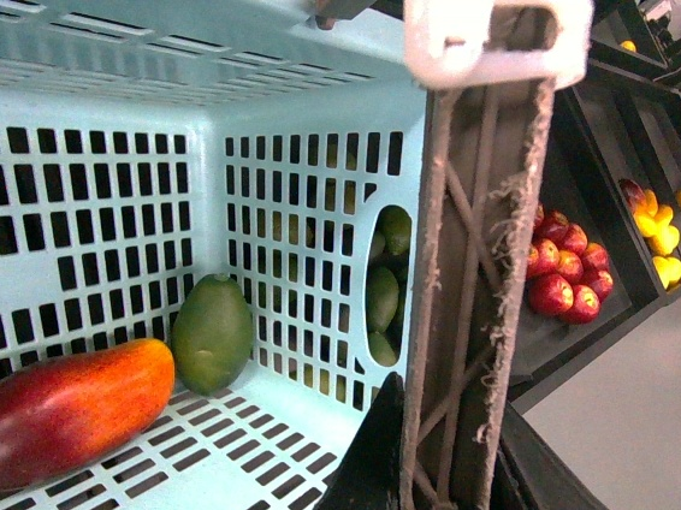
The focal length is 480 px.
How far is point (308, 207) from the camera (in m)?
0.301
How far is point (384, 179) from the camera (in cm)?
26.6
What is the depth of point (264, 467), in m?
0.294
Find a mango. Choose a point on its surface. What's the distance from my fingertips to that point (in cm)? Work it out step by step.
Where the fingertips would meet: pixel (433, 382), depth ≈ 10.2 cm
Mango: pixel (72, 404), depth ≈ 25.9 cm
Forward = object depth - fingertip depth = 25.9 - 10.2 = 15.7 cm
Right of the fingertips ≈ -18.0 cm
Down from the fingertips ≈ 4.1 cm
Straight-line distance = √(forward² + right² + down²) = √(15.7² + (-18.0)² + 4.1²) = 24.2 cm
